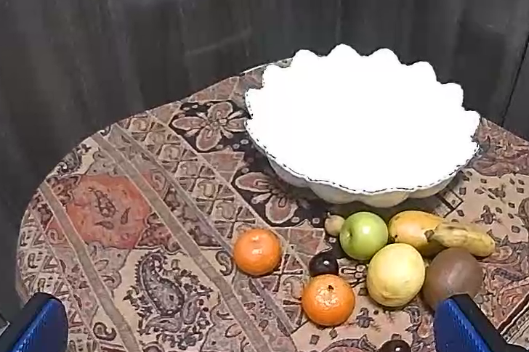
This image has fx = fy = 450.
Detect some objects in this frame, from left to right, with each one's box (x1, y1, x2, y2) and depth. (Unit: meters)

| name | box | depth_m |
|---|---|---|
| orange tangerine | [233, 229, 282, 277] | 0.417 |
| white scalloped bowl | [245, 44, 480, 208] | 0.582 |
| orange tangerine | [302, 274, 355, 327] | 0.372 |
| green apple | [339, 211, 389, 261] | 0.418 |
| brown kiwi | [421, 247, 484, 308] | 0.367 |

